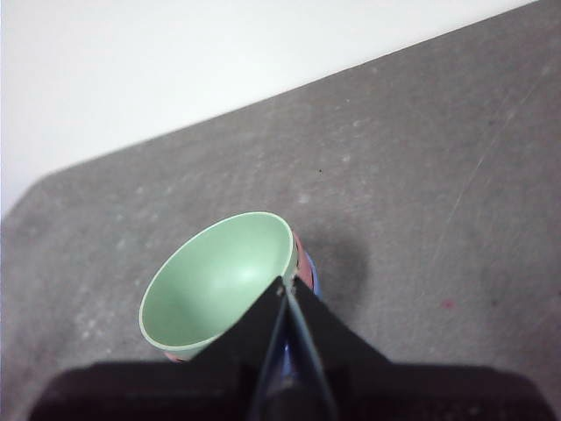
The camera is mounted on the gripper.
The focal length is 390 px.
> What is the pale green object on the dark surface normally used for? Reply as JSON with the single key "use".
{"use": "holding food or drink"}
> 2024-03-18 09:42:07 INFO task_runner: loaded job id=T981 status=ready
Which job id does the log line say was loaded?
T981
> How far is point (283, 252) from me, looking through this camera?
0.359 meters.
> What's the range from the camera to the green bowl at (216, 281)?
0.390 meters.
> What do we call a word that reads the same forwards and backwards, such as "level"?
It is called a palindrome.
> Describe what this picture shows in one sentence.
A dark gripper reaches towards a pale green, rounded container with reddish and blue layers behind it, lying on a dark, speckled surface.
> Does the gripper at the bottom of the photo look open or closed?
It looks closed
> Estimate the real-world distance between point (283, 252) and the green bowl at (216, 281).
0.081 meters.
